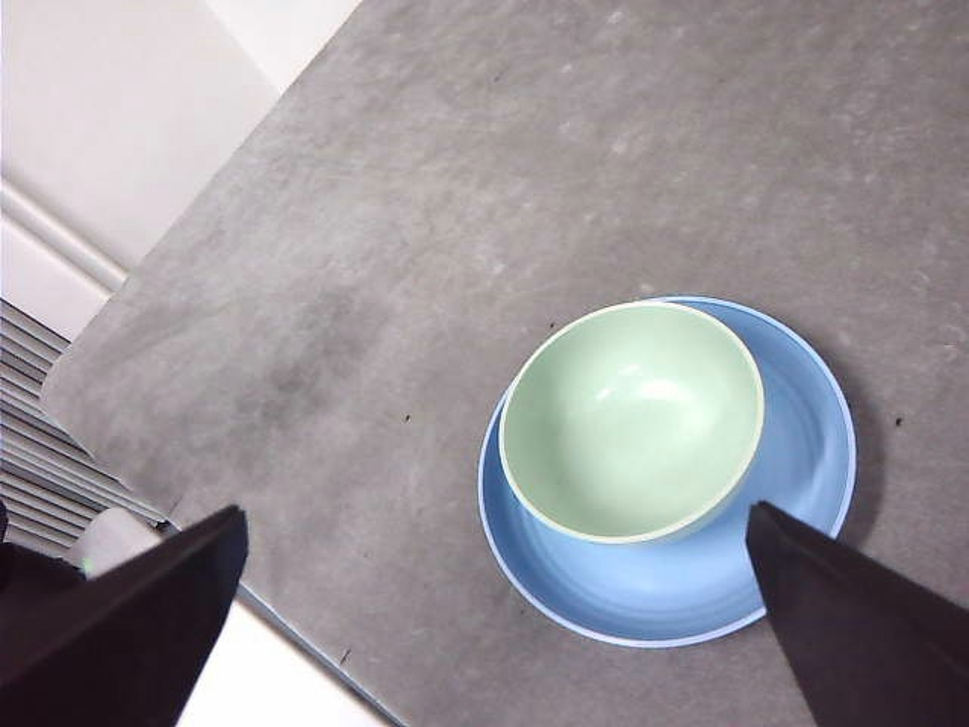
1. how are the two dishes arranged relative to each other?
the green bowl is sitting on the blue plate.
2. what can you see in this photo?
a pale green bowl, a blue plate, a grey surface and dark gripper fingers
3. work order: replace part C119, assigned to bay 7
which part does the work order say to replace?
C119
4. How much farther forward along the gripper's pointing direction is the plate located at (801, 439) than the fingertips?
0.208 m
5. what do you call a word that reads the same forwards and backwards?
a palindrome
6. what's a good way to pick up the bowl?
grip it gently by the rim and keep it level
